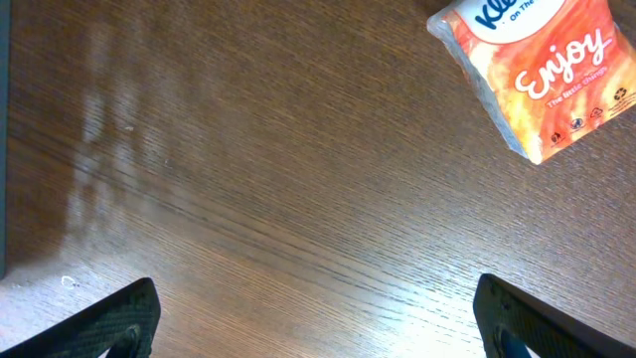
How far off is the packet from whoever took this picture in cm? Digits only.
=> 11.5
In this wrist-cam shot, is the packet on the left or the right side of the fingers?
=> right
Based on the wrist camera, what up or down move of the end effector aligns it with the packet in cm? Digits only. Count down as positive.
=> -6.3
